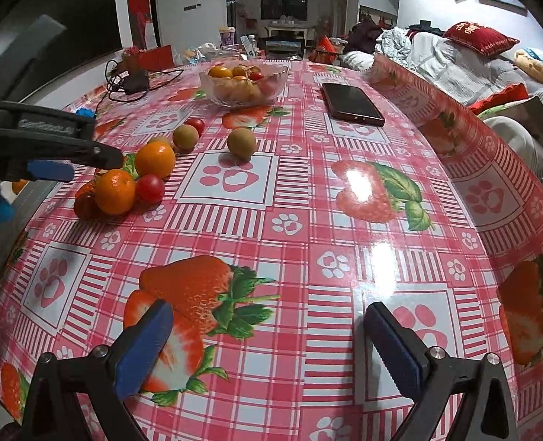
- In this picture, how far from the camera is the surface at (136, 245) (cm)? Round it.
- approx. 13 centimeters
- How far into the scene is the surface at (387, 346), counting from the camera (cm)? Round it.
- approx. 8 centimeters
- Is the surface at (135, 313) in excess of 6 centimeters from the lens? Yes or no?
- yes
